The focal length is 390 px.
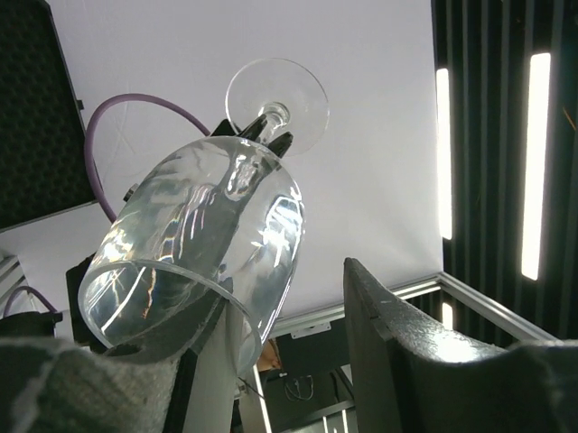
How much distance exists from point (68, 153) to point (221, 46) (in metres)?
0.340

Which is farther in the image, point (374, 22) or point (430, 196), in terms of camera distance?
point (430, 196)

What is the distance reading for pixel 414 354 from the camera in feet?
0.203

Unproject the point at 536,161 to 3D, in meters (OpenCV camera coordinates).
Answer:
(1.190, -0.263, 1.818)

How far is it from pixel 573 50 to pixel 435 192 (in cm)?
126.2

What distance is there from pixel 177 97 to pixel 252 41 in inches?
7.20

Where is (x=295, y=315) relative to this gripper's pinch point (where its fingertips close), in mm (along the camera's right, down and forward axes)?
(13, 218, 786)

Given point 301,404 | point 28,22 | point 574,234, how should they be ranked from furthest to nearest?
point 574,234, point 301,404, point 28,22

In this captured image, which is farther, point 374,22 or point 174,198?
point 374,22

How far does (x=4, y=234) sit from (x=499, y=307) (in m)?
1.002

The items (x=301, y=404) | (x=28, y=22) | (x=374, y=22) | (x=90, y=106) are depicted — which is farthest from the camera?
(x=301, y=404)

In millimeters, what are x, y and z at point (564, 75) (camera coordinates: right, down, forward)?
(1209, -621, 1650)

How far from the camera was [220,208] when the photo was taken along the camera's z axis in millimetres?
132

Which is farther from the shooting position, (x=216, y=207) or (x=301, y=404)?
(x=301, y=404)

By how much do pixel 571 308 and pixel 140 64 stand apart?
6.738 feet

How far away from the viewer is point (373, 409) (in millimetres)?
82

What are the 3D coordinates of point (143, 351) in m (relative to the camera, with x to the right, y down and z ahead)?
(-0.026, 0.024, 0.069)

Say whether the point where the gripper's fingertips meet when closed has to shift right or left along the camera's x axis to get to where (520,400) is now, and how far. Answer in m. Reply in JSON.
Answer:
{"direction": "right", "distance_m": 0.017}

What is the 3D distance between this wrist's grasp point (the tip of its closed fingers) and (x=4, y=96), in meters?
0.637

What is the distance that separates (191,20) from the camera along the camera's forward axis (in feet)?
2.399

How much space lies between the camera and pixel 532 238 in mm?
1927

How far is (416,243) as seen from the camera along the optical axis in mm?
971

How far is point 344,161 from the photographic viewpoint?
2.858 ft

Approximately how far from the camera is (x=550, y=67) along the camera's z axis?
65.72 inches

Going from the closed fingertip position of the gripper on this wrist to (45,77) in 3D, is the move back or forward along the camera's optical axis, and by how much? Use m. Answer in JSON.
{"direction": "forward", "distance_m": 0.485}

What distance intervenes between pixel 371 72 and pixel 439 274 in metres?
0.539

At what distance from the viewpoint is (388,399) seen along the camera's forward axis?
68 millimetres
